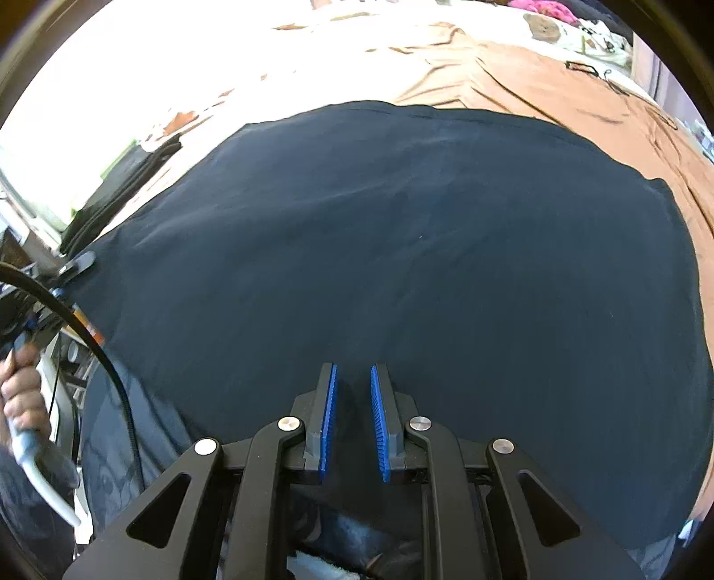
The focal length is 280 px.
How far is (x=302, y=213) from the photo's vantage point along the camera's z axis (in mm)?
184

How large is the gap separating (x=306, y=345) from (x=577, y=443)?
165 mm

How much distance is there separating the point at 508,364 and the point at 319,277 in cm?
11.8

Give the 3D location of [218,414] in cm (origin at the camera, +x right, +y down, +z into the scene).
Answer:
(-7.9, 6.3, 13.9)

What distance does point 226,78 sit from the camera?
50.5 centimetres

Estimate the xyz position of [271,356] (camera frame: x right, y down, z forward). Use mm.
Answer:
(-49, 29, 153)

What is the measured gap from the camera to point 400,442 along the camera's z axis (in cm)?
7.8

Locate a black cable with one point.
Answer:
[105, 360]

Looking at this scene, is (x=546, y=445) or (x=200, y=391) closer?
(x=546, y=445)

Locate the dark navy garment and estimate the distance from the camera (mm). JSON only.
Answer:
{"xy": [379, 250], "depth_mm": 166}

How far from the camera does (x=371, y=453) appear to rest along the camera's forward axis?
0.12 metres

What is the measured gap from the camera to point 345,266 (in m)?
0.17

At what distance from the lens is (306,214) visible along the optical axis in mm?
183

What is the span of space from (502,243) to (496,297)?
1.51 inches

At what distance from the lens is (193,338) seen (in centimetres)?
16.6

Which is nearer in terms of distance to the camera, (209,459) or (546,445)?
(209,459)

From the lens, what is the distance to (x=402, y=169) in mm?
194

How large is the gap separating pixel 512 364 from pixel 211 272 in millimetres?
197
